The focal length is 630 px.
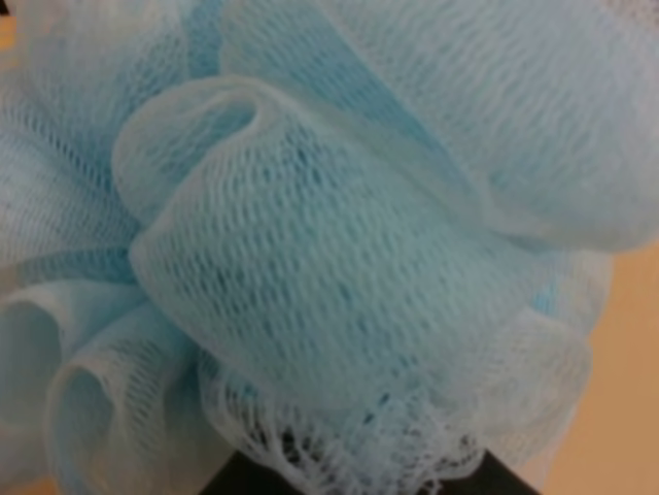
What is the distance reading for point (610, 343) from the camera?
28.1cm

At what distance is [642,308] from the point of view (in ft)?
0.955

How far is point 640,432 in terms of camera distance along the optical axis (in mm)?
267

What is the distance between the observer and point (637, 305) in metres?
0.291

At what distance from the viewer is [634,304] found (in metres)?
0.291
